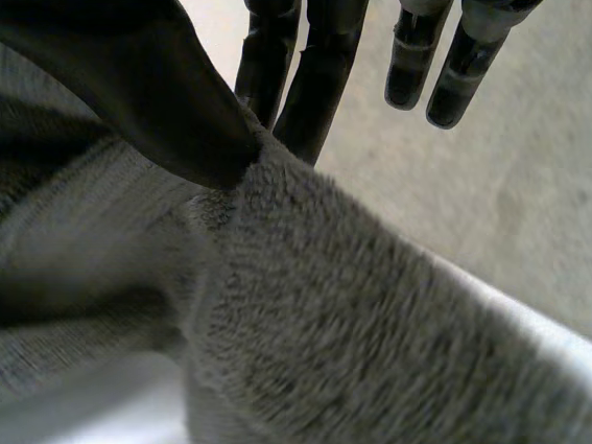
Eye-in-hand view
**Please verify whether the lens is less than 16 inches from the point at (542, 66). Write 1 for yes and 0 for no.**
0

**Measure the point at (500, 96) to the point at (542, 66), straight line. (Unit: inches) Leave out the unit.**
2

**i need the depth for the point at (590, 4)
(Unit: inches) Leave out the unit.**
20

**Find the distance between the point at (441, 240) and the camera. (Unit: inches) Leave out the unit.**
25

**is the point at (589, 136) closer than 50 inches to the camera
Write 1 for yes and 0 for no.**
1

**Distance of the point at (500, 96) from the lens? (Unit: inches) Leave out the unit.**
22

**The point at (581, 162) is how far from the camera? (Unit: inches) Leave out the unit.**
20

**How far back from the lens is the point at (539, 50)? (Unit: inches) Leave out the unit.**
21

